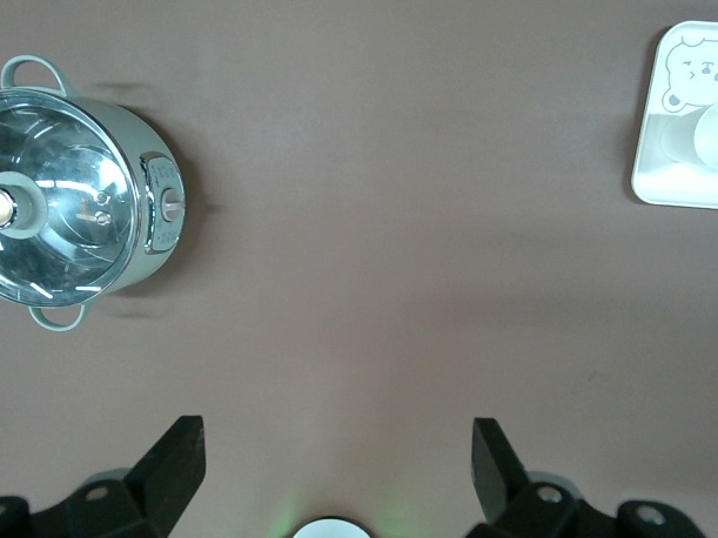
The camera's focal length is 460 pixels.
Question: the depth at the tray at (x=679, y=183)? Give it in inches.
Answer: 23.0 inches

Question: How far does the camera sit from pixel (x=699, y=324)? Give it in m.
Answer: 0.629 meters

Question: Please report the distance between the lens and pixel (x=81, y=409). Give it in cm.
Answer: 71.1 centimeters

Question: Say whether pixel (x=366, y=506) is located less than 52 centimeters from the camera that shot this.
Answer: No

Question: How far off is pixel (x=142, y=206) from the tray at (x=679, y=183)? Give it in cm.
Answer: 66.6 centimeters

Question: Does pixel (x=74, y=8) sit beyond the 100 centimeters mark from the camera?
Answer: No

